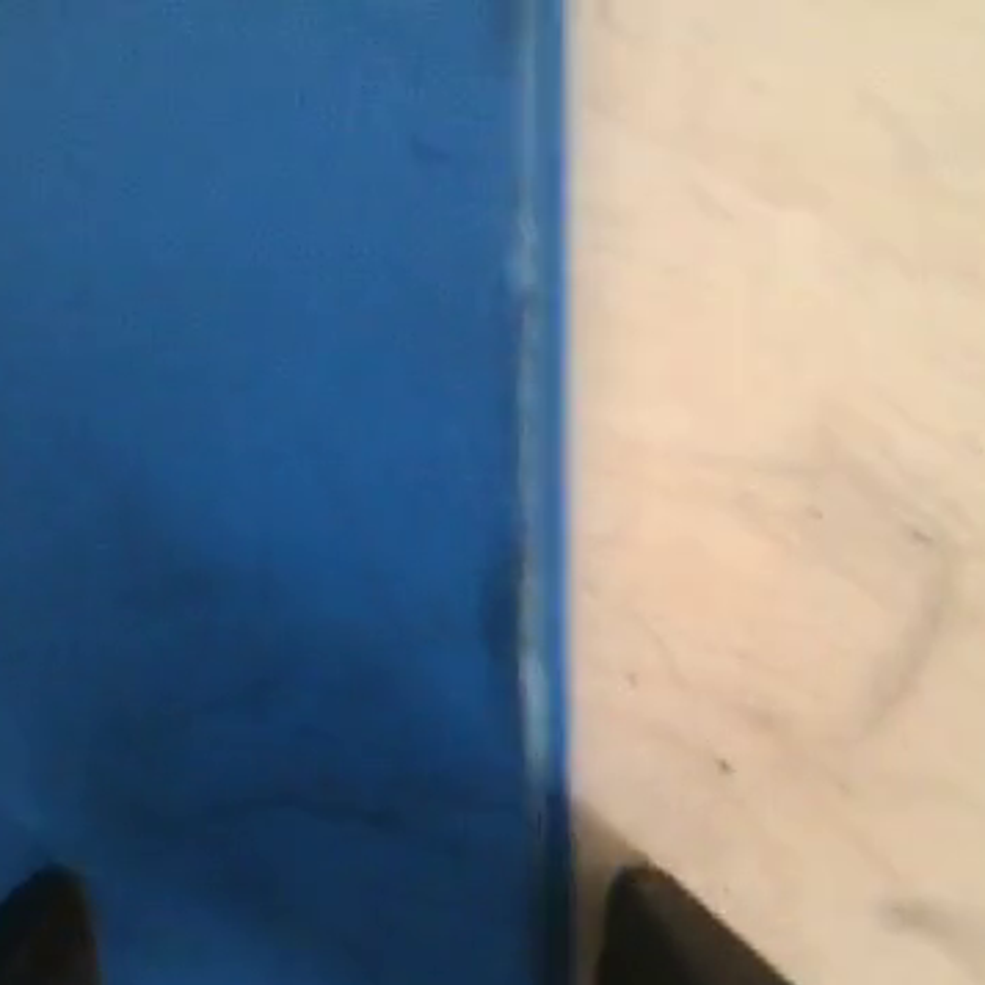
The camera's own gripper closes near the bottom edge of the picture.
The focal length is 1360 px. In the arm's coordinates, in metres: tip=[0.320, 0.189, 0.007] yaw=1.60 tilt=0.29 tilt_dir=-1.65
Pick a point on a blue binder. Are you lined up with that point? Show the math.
Blue binder: at (166, 773)
Spot straight below the gripper: (353, 960)
Error right in the picture ≈ -0.018 m
Error up in the picture ≈ 0.017 m
Picture right, in the arm's axes = (cos(yaw), sin(yaw)) = (cos(1.60), sin(1.60)) = (-0.029, 1.000)
Picture up, in the arm's axes = (-sin(yaw), cos(yaw)) = (-1.000, -0.029)
Move = error right × picture right + error up × picture up = -0.018 × (-0.029, 1.000) + 0.017 × (-1.000, -0.029) = (-0.016, -0.018) m
New position = tip + move = (0.320, 0.189) + (-0.016, -0.018) = (0.304, 0.171) m
Distance to move = √((-0.016)² + (-0.018)²) = 0.024 m
Lined up (within 0.02 m)? 0.024 ≥ 0.02, so no
